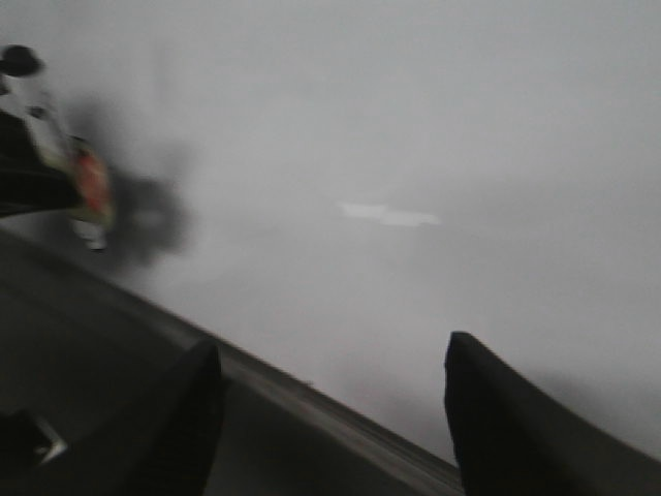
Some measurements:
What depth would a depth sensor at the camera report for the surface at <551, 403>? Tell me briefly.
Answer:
Roughly 8.5 cm from the viewpoint.
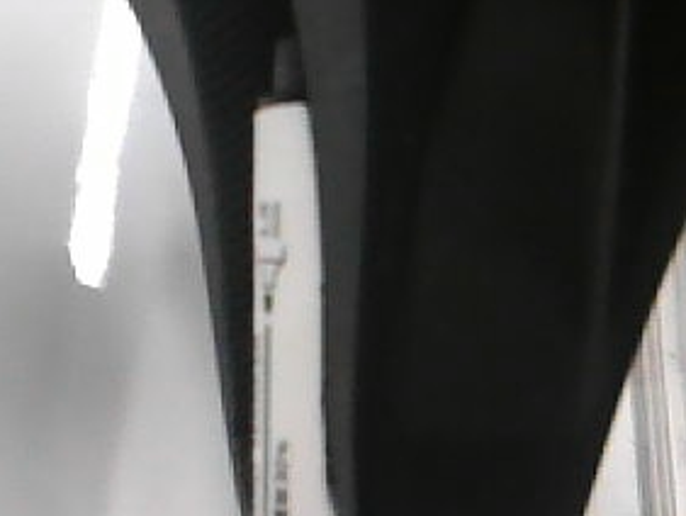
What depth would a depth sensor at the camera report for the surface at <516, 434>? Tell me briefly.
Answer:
Roughly 10.1 cm from the viewpoint.
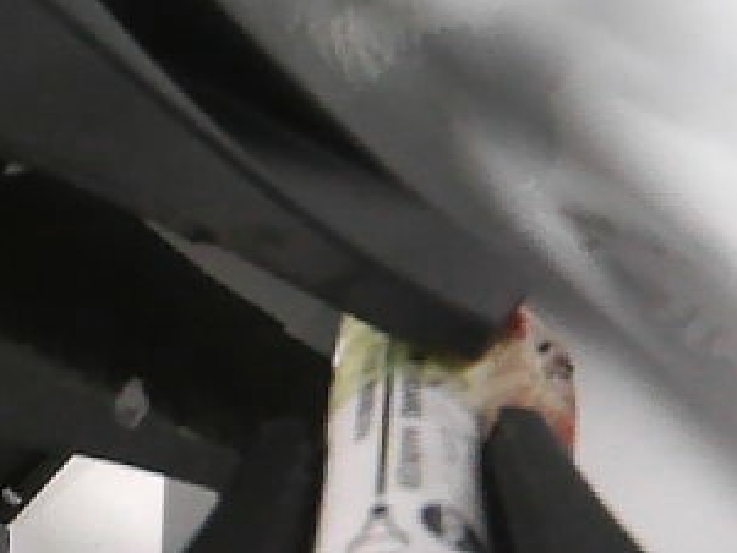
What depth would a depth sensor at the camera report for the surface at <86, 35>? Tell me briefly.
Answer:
Roughly 11.7 cm from the viewpoint.
